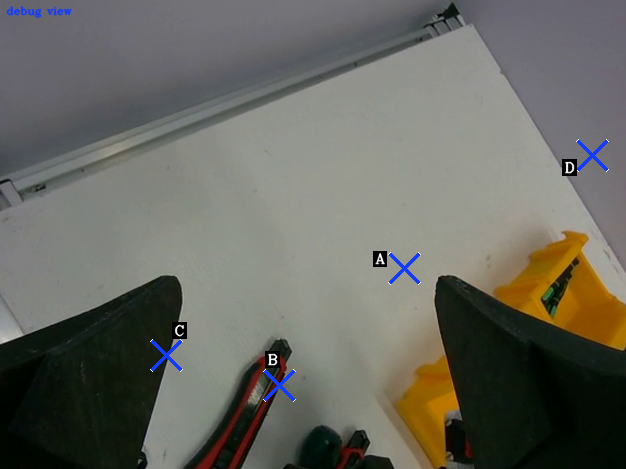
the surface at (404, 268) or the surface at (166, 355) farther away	the surface at (404, 268)
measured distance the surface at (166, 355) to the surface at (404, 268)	379 mm
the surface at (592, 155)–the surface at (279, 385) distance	555 mm
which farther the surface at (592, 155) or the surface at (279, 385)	the surface at (592, 155)
